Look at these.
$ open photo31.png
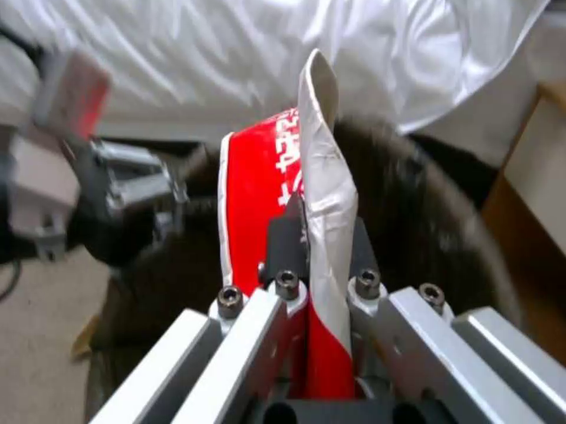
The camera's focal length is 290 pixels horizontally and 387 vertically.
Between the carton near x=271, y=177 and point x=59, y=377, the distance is 65.7 centimetres.
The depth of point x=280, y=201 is 14.6 centimetres.
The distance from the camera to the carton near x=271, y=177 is 15.4 centimetres.
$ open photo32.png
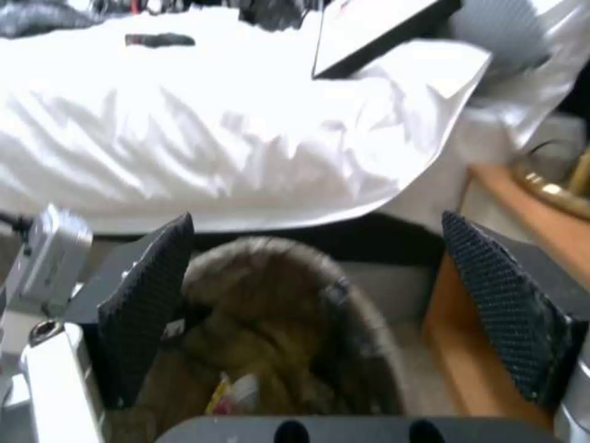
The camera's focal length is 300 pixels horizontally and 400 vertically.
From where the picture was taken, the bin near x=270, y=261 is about 24.0 centimetres away.
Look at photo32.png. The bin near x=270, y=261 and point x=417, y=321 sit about 77.9 centimetres from each other.
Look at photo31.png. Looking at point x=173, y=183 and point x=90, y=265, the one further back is point x=90, y=265.
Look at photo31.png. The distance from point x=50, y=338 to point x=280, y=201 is 71.5 centimetres.
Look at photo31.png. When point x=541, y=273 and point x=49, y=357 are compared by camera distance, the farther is point x=541, y=273.
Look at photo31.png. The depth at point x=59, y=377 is 56.4 centimetres.
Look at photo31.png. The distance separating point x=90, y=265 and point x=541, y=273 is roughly 115.6 centimetres.
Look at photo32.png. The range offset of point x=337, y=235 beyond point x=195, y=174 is 10.6 centimetres.
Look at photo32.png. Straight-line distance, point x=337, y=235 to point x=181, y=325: 50.6 centimetres.
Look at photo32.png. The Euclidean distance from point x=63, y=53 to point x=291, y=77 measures 55.6 centimetres.
